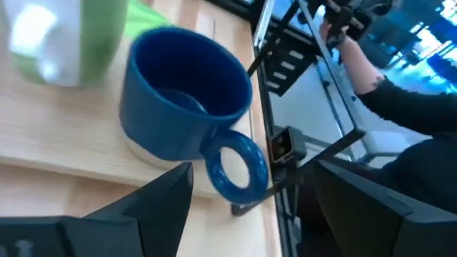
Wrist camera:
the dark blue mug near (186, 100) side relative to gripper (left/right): Left
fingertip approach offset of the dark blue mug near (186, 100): 16.0 cm
